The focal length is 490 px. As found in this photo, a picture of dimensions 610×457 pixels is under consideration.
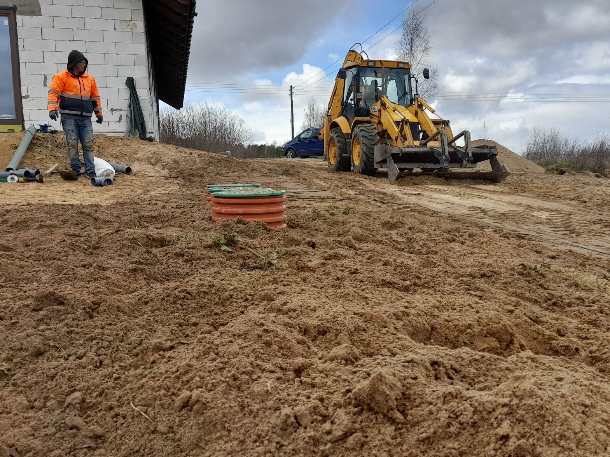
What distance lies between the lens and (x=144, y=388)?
2104mm

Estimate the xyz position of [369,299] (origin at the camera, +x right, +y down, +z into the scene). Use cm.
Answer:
(39, 43, 297)

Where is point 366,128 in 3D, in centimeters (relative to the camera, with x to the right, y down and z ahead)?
(150, -246, 1191)

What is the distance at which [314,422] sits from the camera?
184 centimetres

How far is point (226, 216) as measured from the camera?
16.0 ft

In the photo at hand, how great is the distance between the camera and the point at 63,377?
2140 mm

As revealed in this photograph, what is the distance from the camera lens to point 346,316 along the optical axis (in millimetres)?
2641

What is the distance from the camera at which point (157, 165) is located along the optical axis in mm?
9943

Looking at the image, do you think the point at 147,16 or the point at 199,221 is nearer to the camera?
the point at 199,221

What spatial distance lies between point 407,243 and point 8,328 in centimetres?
336

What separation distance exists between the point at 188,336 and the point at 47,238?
2083mm

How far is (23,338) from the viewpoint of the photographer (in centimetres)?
238

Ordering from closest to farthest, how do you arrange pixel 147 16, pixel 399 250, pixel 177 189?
1. pixel 399 250
2. pixel 177 189
3. pixel 147 16

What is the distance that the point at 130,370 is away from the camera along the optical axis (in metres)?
2.24

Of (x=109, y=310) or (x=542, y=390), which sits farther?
(x=109, y=310)

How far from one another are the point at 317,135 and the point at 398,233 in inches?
730

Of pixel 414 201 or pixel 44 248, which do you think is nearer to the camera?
pixel 44 248

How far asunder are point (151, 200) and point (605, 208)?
737cm

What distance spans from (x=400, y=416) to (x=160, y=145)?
395 inches

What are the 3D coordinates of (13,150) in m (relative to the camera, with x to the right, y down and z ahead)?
(-5.40, -1.45, 9.12)

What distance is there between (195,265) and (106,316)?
1.01 metres

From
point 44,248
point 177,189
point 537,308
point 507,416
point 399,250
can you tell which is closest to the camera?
point 507,416

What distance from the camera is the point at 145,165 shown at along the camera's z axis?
32.1 ft
